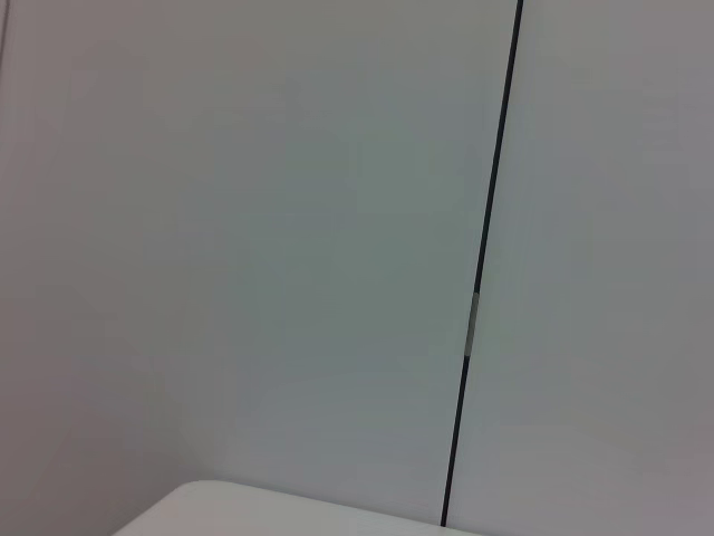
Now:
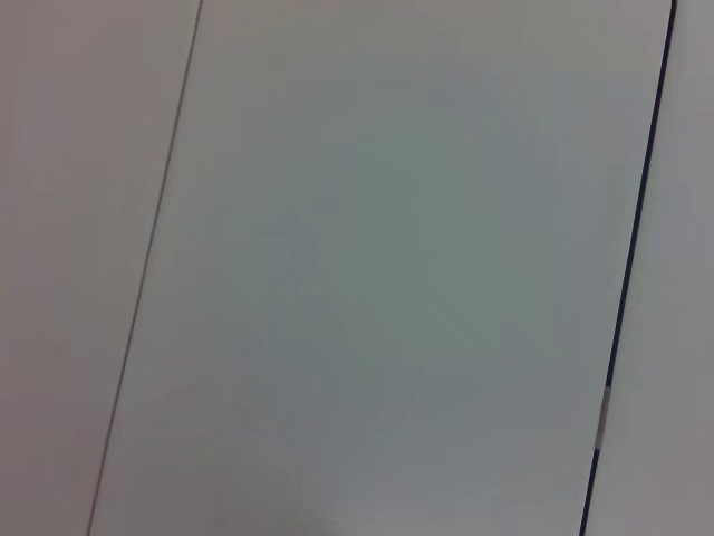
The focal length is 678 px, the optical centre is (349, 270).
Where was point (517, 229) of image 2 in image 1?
[382, 137]
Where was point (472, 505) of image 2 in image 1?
[347, 425]
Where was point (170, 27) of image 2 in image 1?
out of view
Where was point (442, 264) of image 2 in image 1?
[306, 178]
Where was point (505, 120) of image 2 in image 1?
[366, 16]
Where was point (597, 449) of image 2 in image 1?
[467, 359]
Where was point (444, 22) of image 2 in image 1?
out of view
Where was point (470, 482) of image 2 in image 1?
[344, 403]
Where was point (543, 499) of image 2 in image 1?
[417, 413]
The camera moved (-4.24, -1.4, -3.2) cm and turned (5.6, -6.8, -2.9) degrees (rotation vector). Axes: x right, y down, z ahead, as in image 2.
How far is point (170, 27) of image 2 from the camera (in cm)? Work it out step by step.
In image 1: out of view, so can't triangulate
Depth by eye: about 63.8 cm
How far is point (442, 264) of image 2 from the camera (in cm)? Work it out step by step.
In image 1: (306, 178)
Lens distortion: small
Without the rotation = (306, 178) rotated by (-5.6, 6.8, 2.9) degrees = (390, 245)
Parallax in x = 390 - 442 = -52 px
Pixels from centre = 390 - 349 = 41 px
Depth = (focal length * move right - pixels from centre * move ahead) / parallax = (678 * (-4.24) - 41 * (-3.2)) / (-52) = (-2874.72 - (-131.2)) / (-52) = -2743.52 / (-52) = 52.8 cm
